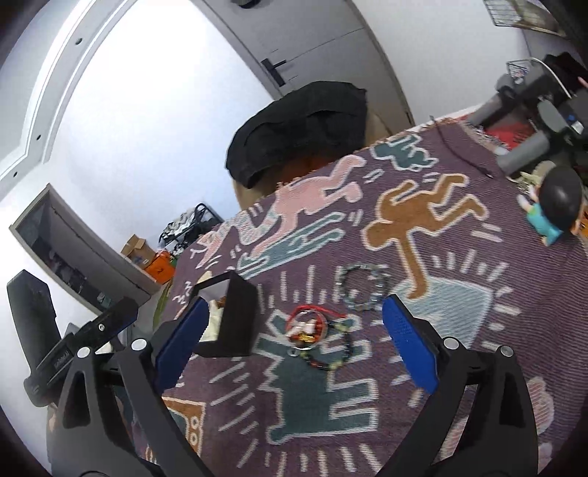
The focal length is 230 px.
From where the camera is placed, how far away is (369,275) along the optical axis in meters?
0.262

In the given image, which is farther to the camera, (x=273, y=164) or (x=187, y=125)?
(x=187, y=125)

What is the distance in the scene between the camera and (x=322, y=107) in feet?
1.826

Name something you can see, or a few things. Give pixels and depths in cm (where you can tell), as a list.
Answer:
- box [235,319]: 28.7 cm
- bracelet [364,290]

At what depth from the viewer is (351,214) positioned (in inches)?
13.89

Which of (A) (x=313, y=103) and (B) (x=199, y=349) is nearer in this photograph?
(B) (x=199, y=349)

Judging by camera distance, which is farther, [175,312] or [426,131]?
[175,312]

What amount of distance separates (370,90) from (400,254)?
1600 millimetres

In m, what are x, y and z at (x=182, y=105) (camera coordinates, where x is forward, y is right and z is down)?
(1.357, -0.854, -0.989)

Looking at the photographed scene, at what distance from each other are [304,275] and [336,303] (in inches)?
2.95

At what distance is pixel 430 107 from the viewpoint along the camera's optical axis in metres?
1.061

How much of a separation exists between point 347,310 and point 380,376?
0.090 m

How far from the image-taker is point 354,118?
1.762 ft

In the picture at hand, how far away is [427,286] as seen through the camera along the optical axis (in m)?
0.209

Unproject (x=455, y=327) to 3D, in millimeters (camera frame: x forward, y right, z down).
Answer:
(162, 154, 88)

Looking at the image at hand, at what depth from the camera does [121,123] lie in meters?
1.350

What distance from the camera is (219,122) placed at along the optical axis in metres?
1.489

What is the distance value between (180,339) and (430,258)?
0.253 m
